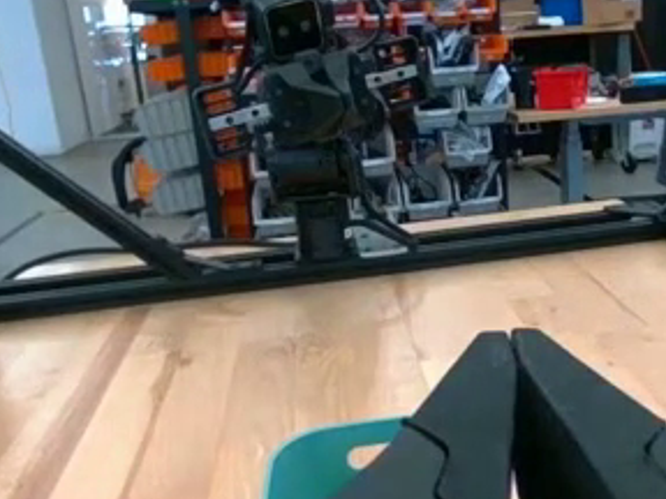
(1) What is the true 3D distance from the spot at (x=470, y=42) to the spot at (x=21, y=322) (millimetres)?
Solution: Roughly 1807 mm.
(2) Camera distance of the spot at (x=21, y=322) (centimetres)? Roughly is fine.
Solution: Roughly 76 cm.
